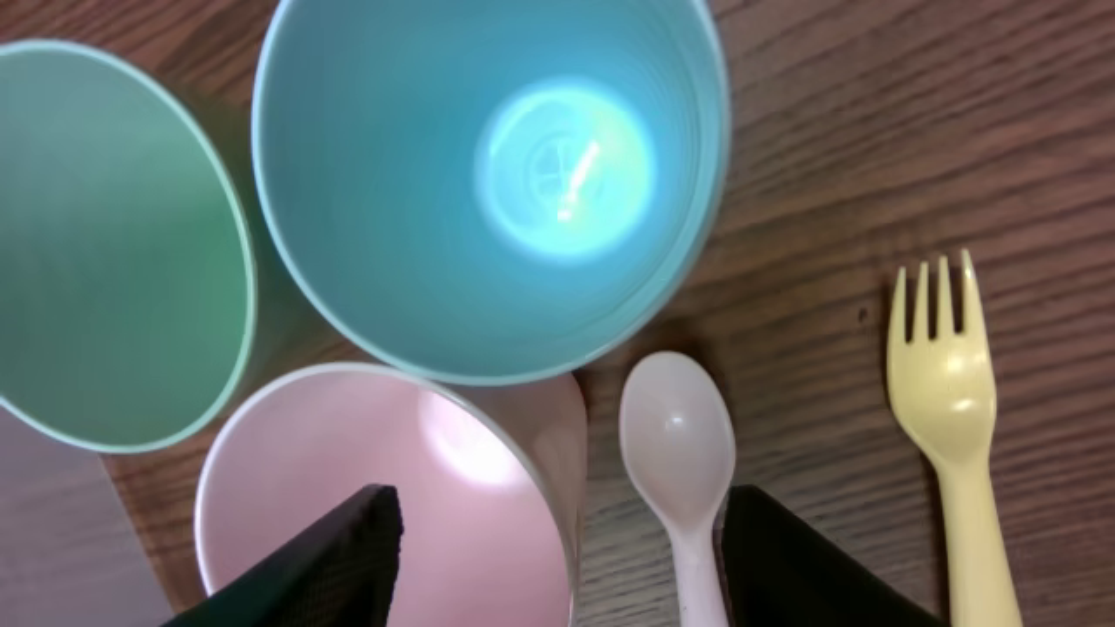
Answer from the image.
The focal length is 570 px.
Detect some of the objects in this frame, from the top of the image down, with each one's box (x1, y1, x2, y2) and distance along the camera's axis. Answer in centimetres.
blue plastic cup: [253, 0, 732, 385], 16.7 cm
green plastic cup: [0, 40, 328, 453], 14.3 cm
yellow plastic fork: [887, 251, 1023, 627], 15.0 cm

